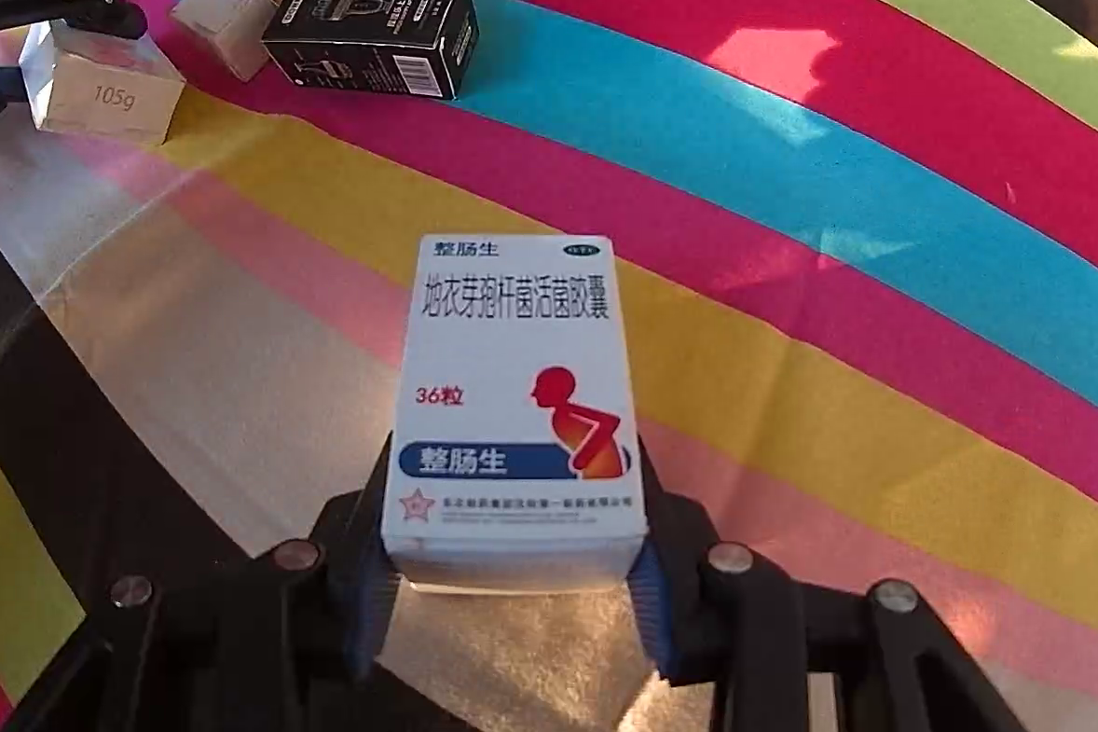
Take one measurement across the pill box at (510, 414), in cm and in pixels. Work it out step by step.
Physical size ≈ 4.1 cm
Edge pixels: (394, 414), (635, 414)
Apparent size = 635 − 394 = 241 px
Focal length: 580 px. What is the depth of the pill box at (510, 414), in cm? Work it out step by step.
Depth = focal length × physical size ÷ apparent size = 580 × 4.1 ÷ 241 = 9.9 cm
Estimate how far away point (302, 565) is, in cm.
7.4
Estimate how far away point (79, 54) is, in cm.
15.8
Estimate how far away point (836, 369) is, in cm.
14.7
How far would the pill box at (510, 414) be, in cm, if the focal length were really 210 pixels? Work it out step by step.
Depth = focal length × physical size ÷ apparent size = 210 × 4.1 ÷ 241 = 3.6 cm
